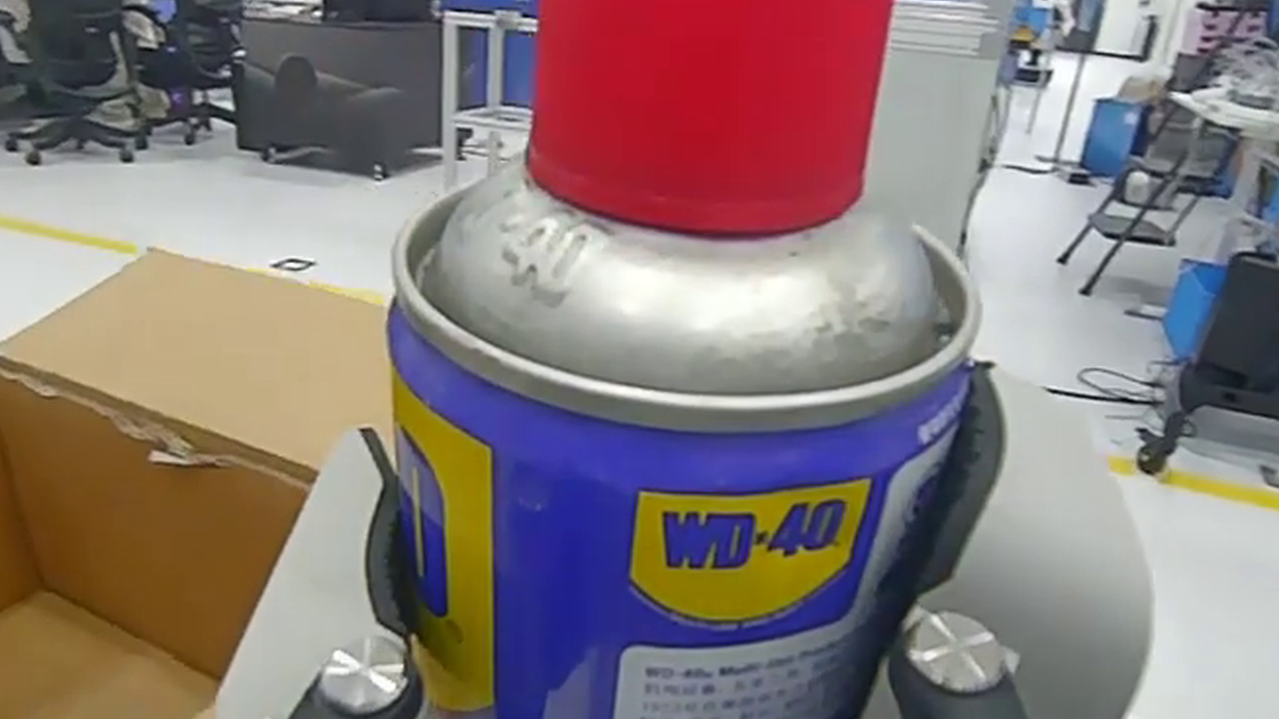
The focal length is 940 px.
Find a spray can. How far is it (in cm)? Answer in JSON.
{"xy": [676, 379], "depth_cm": 8.2}
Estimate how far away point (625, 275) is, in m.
0.084
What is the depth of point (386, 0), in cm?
390.7
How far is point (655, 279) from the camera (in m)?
0.084
